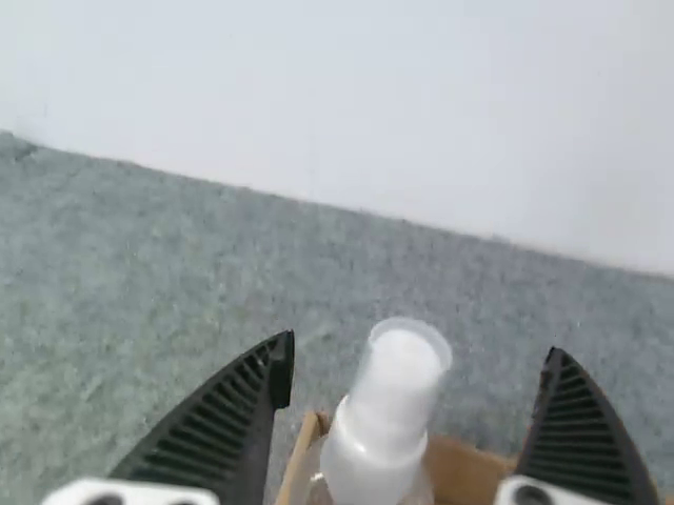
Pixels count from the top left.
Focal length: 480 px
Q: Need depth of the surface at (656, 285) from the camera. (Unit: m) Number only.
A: 0.381
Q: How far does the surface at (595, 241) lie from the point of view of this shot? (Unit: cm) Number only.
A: 39.4
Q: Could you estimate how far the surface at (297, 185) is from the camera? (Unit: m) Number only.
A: 0.440
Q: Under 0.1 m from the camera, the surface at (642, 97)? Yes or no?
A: no
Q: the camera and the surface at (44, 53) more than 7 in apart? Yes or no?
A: yes
